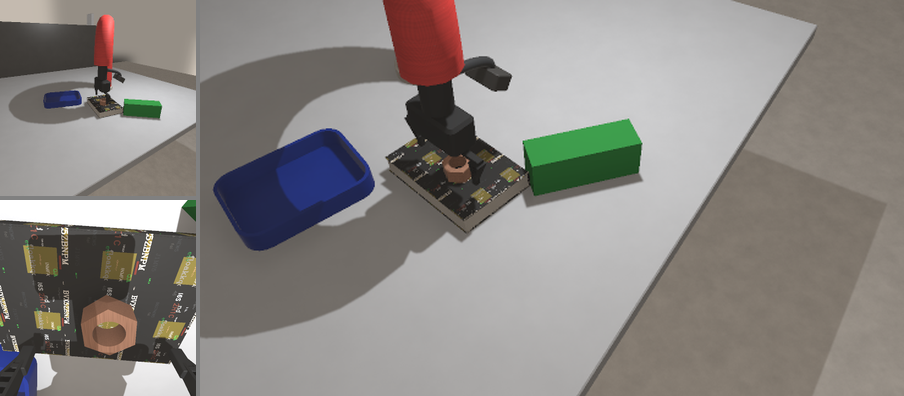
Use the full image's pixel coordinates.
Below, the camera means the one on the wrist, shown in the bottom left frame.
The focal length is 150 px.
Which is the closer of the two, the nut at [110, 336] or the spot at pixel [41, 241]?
the spot at pixel [41, 241]
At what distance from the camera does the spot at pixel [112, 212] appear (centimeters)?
11.1cm
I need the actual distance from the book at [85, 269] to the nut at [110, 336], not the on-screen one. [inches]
2.3in
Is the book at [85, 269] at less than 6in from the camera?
yes
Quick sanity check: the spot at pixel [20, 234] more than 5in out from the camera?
no
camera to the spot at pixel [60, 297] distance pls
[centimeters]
11.5cm
